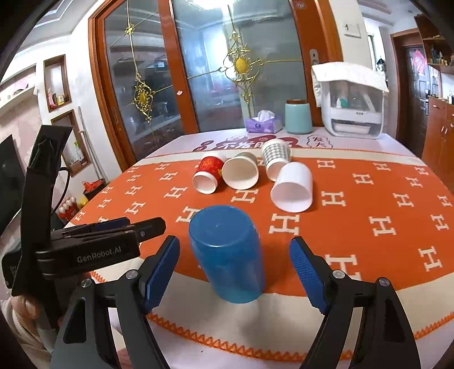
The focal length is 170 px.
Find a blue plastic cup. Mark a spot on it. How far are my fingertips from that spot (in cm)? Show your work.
Where the fingertips would meet: at (236, 243), depth ≈ 12.9 cm
Blue plastic cup: at (227, 252), depth ≈ 12.7 cm
Forward = object depth - fingertip depth = 12.7 - 12.9 = -0.2 cm
Right of the fingertips ≈ -0.7 cm
Down from the fingertips ≈ 0.7 cm
Distance = √(forward² + right² + down²) = √((-0.2)² + (-0.7)² + 0.7²) = 1.0 cm
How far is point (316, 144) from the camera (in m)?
0.531
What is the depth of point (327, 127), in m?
0.610
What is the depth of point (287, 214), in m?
0.288
